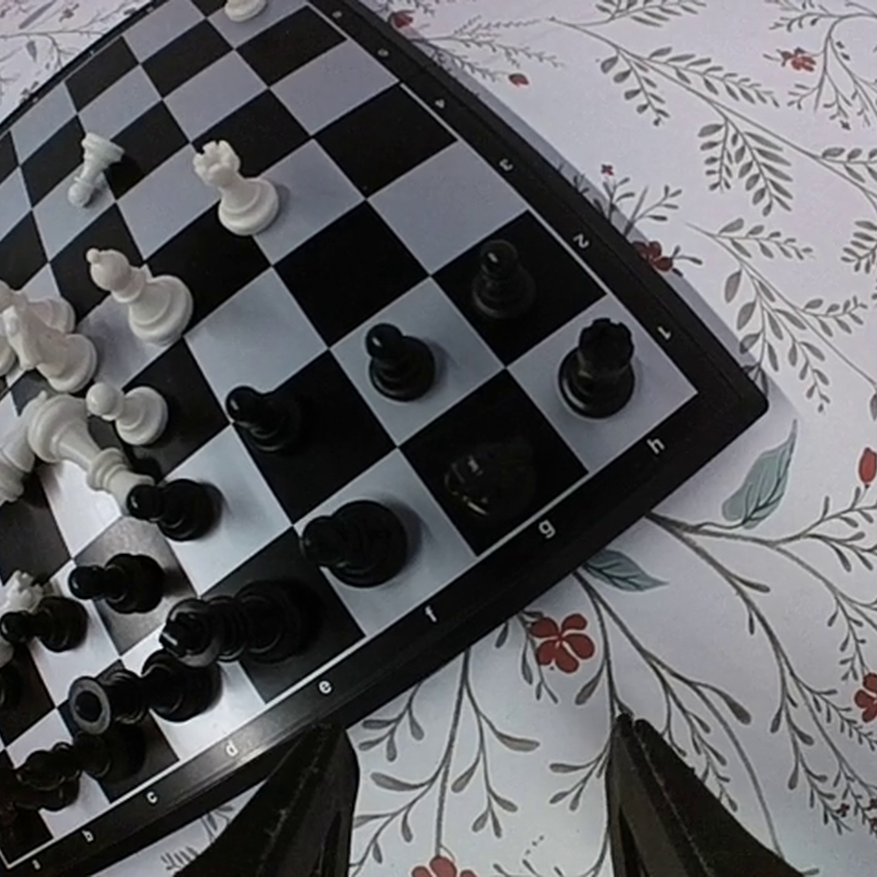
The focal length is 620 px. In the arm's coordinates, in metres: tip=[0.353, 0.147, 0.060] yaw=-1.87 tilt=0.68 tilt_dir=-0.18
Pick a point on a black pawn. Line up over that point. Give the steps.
Black pawn: pixel (401, 362)
Going straight down, the gripper lands at: (497, 694)
Offset right in the image ~ -0.017 m
Offset up in the image ~ 0.076 m
Image right, in the arm's axes = (cos(yaw), sin(yaw)) = (cos(-1.87), sin(-1.87)) = (-0.295, -0.956)
Image up, in the arm's axes = (-sin(yaw), cos(yaw)) = (0.956, -0.295)
Move = offset right * image right + offset up * image up = -0.017 * (-0.295, -0.956) + 0.076 * (0.956, -0.295) = (0.078, -0.006) m
New position = tip + move = (0.353, 0.147) + (0.078, -0.006) = (0.431, 0.141) m
Distance to move = sqrt(0.078**2 + (-0.006)**2) = 0.078 m
Lined up already (within 0.02 m)? 0.078 >= 0.02, so no
